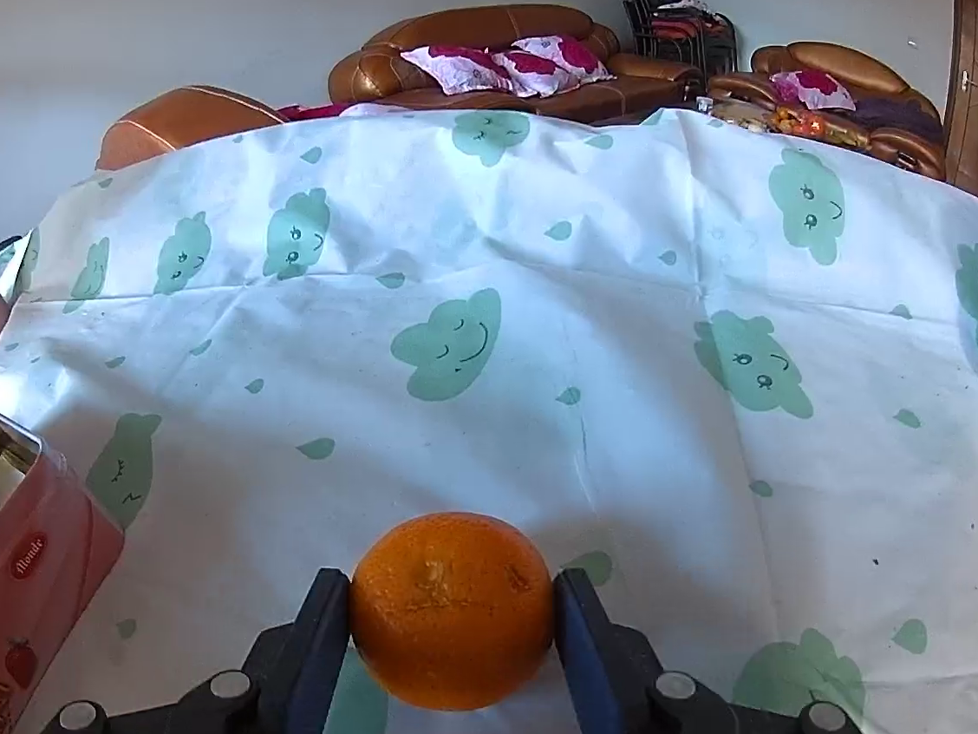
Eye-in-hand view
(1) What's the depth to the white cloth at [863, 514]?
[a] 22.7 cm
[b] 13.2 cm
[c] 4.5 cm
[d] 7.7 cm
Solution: b
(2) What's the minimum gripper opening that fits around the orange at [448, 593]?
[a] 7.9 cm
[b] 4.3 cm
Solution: b
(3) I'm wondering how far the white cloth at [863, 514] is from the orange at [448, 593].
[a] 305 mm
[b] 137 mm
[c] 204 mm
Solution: b
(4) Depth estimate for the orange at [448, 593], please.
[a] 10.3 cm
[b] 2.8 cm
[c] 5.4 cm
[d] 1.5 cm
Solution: a
